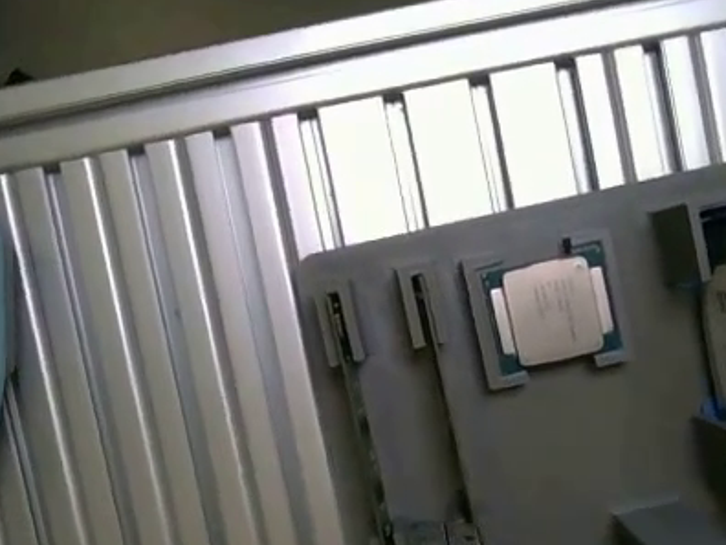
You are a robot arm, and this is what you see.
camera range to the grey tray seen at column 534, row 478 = 12.4 in
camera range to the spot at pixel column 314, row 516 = 12.8 in
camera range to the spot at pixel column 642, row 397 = 12.5 in
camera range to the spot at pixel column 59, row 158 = 13.4 in
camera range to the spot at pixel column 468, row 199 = 13.0 in
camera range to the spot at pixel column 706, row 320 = 12.1 in
